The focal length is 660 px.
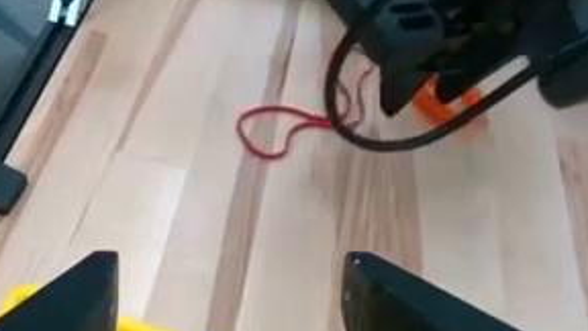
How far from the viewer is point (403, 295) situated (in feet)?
0.30

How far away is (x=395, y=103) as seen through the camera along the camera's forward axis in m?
0.41

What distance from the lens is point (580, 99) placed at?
13.40 inches

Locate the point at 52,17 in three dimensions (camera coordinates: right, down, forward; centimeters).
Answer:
(-16.2, -9.9, 42.3)

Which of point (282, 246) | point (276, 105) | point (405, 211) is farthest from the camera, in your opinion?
point (276, 105)

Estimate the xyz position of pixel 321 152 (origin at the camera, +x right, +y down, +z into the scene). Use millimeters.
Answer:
(14, -8, 406)

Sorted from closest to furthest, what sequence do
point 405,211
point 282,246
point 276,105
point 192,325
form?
1. point 192,325
2. point 282,246
3. point 405,211
4. point 276,105

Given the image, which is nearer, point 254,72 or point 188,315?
point 188,315

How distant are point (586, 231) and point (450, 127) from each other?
95mm

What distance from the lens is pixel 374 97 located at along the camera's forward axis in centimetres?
45.1

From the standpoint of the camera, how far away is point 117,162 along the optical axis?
0.36 meters

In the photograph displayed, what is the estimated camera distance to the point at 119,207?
343mm

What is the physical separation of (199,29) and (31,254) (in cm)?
20.7

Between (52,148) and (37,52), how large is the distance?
0.274 feet

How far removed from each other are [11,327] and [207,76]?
14.28 inches

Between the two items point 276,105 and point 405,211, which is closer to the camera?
point 405,211

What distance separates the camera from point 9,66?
4.897ft

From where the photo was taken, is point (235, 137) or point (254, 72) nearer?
point (235, 137)

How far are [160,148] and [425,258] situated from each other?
0.16 metres

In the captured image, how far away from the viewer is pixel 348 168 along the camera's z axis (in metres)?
0.40

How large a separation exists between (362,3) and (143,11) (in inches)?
7.40

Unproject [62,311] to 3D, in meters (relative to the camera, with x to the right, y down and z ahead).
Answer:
(-0.028, 0.018, 0.077)

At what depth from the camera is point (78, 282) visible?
86 millimetres
